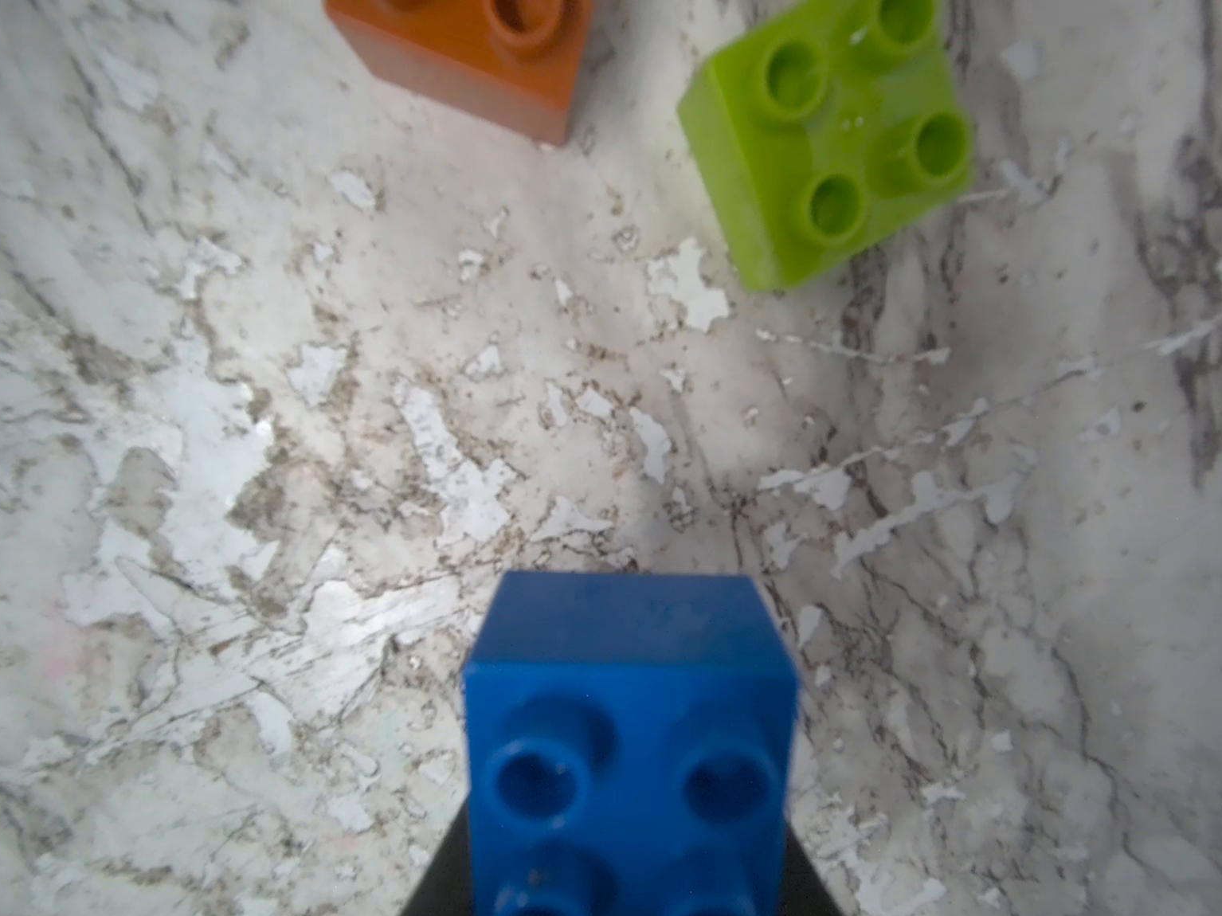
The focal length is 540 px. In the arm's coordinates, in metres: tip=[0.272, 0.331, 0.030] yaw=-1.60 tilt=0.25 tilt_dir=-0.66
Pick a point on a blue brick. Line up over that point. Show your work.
Blue brick: at (628, 679)
Going straight down, the gripper lands at: (591, 692)
Offset right in the image ≈ -0.002 m
Offset up in the image ≈ 0.039 m
Image right, in the arm's axes = (cos(yaw), sin(yaw)) = (cos(-1.60), sin(-1.60)) = (-0.029, -1.000)
Image up, in the arm's axes = (-sin(yaw), cos(yaw)) = (1.000, -0.029)
Move = offset right × image right + offset up × image up = -0.002 × (-0.029, -1.000) + 0.039 × (1.000, -0.029) = (0.039, 0.001) m
Target = tip + move = (0.272, 0.331) + (0.039, 0.001) = (0.311, 0.332) m
Length of the move = √(0.039² + 0.001²) = 0.039 m
Lined up to begin with (within 0.02 m)? 0.039 ≥ 0.02, so no
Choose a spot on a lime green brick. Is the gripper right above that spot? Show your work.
Lime green brick: at (825, 124)
Going straight down, the gripper lands at: (591, 692)
Offset right in the image ≈ 0.031 m
Offset up in the image ≈ 0.099 m
Image right, in the arm's axes = (cos(yaw), sin(yaw)) = (cos(-1.60), sin(-1.60)) = (-0.029, -1.000)
Image up, in the arm's axes = (-sin(yaw), cos(yaw)) = (1.000, -0.029)
Move = offset right × image right + offset up × image up = 0.031 × (-0.029, -1.000) + 0.099 × (1.000, -0.029) = (0.098, -0.034) m
Target = tip + move = (0.272, 0.331) + (0.098, -0.034) = (0.370, 0.297) m
Length of the move = √(0.098² + (-0.034)²) = 0.104 m
Lined up (within 0.02 m)? 0.104 ≥ 0.02, so no
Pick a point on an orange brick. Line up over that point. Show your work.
Orange brick: at (485, 54)
Going straight down, the gripper lands at: (591, 692)
Offset right in the image ≈ -0.016 m
Offset up in the image ≈ 0.105 m
Image right, in the arm's axes = (cos(yaw), sin(yaw)) = (cos(-1.60), sin(-1.60)) = (-0.029, -1.000)
Image up, in the arm's axes = (-sin(yaw), cos(yaw)) = (1.000, -0.029)
Move = offset right × image right + offset up × image up = -0.016 × (-0.029, -1.000) + 0.105 × (1.000, -0.029) = (0.105, 0.013) m
Target = tip + move = (0.272, 0.331) + (0.105, 0.013) = (0.377, 0.344) m
Length of the move = √(0.105² + 0.013²) = 0.106 m
Lined up to begin with (within 0.02 m)? 0.106 ≥ 0.02, so no
